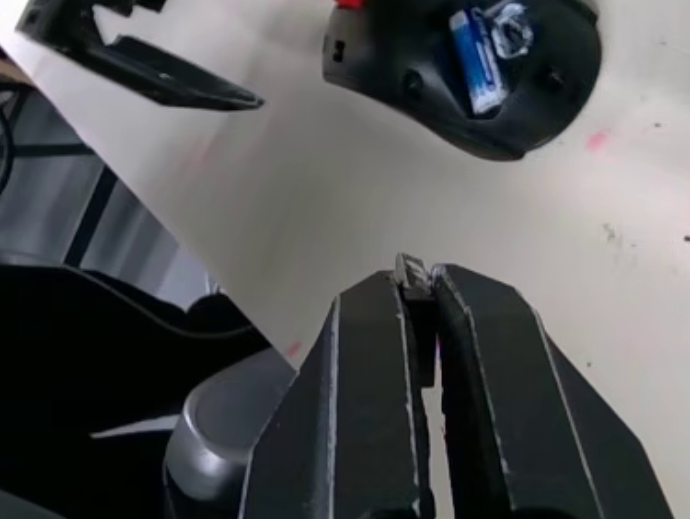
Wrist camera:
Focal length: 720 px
**Range to the battery at (475, 59) in cm? Round it. Say it as you would aloud.**
twenty-two centimetres

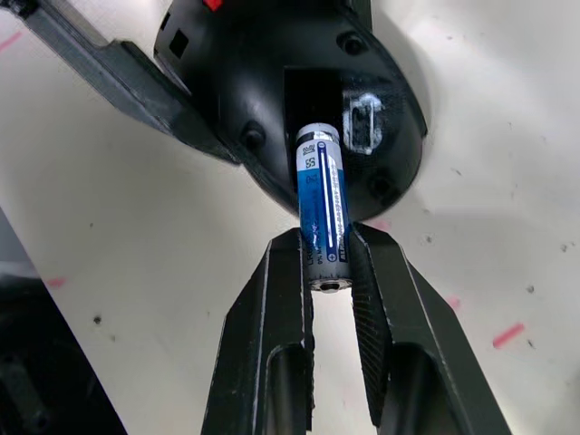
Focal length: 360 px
**Range to the point at (376, 222) in cm? Round it. Say it as you would aloud.**
twelve centimetres

